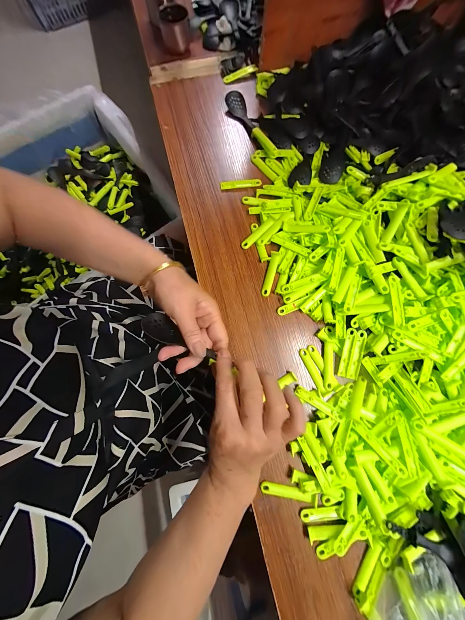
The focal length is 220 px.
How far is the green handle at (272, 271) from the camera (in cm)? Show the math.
Opposite edges: (277, 251), (265, 296)
True span ≈ 7.9 cm
Span in the image = √((277 − 265)² + (296 − 251)²) = 47 px
Depth = focal length × true span ÷ span in the image = 220 × 7.9 ÷ 47 = 37.0 cm
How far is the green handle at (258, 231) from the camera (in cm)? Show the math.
Opposite edges: (242, 248), (272, 218)
True span ≈ 7.6 cm
Span in the image = √((272 − 242)² + (248 − 218)²) = 42 px
Depth = focal length × true span ÷ span in the image = 220 × 7.6 ÷ 42 = 39.8 cm
